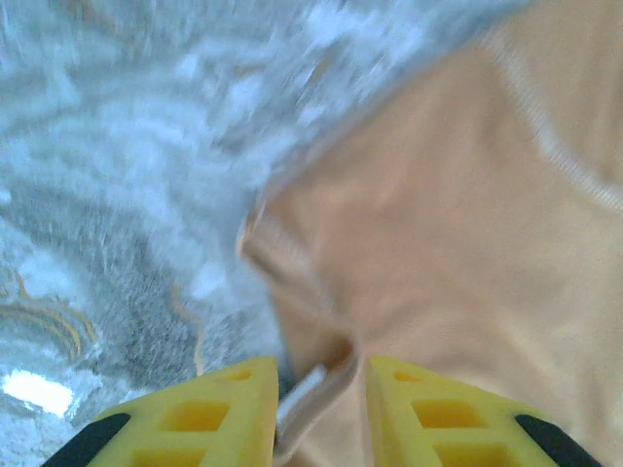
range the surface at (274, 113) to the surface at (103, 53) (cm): 5.9
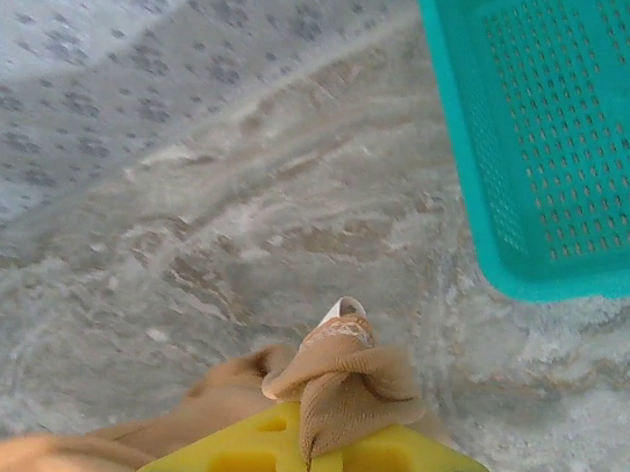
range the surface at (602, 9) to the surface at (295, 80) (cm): 31.2
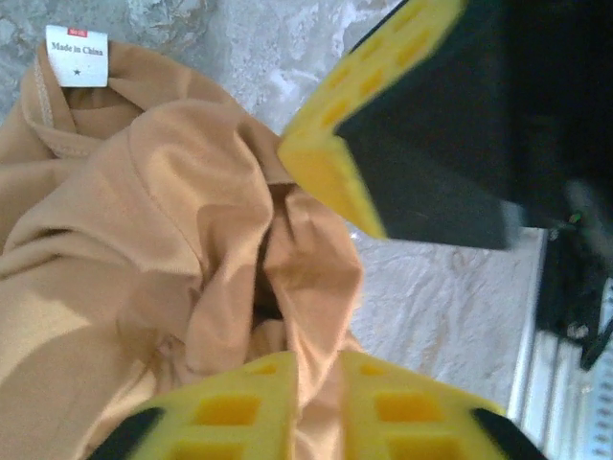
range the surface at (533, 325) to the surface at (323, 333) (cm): 23.4
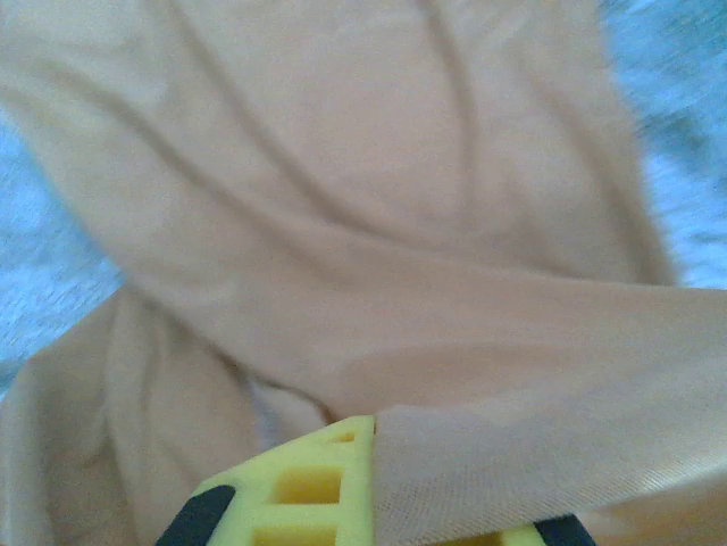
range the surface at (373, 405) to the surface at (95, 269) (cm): 14.7
